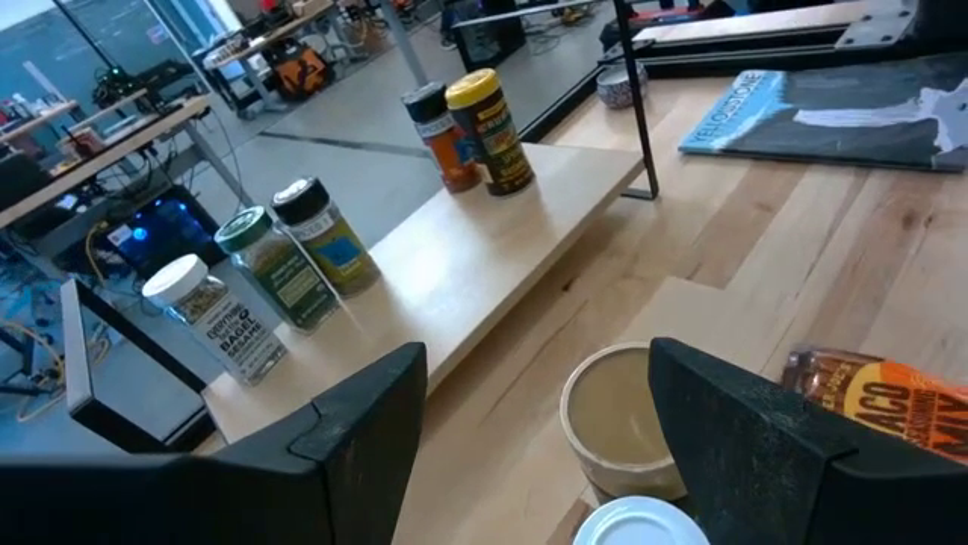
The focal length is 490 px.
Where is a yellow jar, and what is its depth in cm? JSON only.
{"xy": [495, 129], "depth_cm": 44.0}
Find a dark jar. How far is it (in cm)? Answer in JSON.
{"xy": [327, 235], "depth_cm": 40.8}
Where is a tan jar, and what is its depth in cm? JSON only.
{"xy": [620, 412], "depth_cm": 19.8}
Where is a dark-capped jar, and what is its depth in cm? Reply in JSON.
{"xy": [439, 135], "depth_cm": 48.5}
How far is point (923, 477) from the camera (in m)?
0.045
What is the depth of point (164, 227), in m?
2.858
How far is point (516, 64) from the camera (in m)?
3.908
